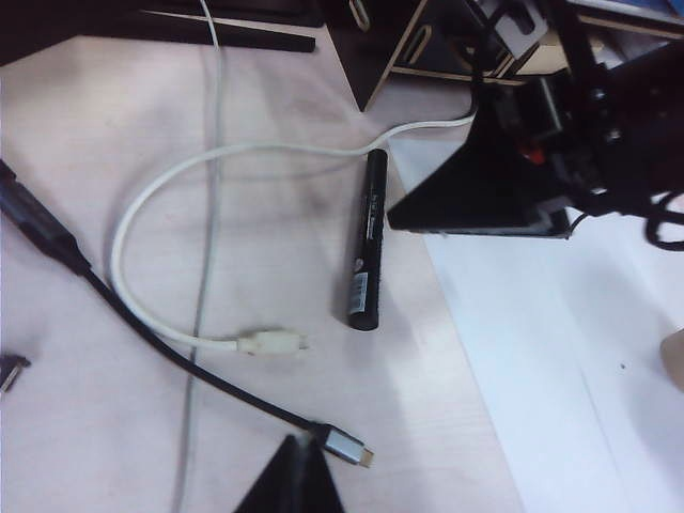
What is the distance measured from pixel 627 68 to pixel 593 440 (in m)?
0.232

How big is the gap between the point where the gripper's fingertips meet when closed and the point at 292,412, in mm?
165

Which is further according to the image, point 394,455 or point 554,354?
point 554,354

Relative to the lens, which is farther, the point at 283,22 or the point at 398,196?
the point at 283,22

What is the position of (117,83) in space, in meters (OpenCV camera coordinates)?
(-0.149, -0.111, 0.311)

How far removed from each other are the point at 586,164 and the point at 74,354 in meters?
0.239

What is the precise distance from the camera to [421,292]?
321 mm

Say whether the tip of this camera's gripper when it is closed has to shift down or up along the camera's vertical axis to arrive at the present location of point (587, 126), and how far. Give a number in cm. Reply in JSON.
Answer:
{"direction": "up", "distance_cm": 8.8}

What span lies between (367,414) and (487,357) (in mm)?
95

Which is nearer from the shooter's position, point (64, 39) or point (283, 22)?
point (64, 39)

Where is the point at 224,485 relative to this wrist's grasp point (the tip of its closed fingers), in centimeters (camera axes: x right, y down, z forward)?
(-4.9, 6.8, 13.1)

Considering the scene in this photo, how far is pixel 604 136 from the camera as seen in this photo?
184 millimetres

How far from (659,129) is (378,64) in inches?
8.67

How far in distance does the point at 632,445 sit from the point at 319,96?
33.0cm

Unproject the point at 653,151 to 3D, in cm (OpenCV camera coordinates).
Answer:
(11.2, -4.0, 18.1)

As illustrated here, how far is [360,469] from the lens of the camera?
25.1 centimetres

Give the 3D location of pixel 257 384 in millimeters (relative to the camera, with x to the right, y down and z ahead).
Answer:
(-49, 66, 253)

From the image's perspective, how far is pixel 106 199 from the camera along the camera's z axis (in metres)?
0.272

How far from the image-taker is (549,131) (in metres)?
0.182

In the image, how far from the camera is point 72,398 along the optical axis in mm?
220

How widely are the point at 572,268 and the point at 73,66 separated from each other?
381 millimetres

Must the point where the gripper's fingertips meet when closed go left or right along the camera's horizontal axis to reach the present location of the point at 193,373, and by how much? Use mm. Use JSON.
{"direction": "left", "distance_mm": 68}

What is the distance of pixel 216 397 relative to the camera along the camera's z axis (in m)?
0.243

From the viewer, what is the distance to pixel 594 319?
0.367 meters

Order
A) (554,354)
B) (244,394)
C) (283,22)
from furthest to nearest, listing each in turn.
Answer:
(283,22), (554,354), (244,394)

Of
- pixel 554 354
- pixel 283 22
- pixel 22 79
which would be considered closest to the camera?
pixel 22 79

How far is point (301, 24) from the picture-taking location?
1.330 ft
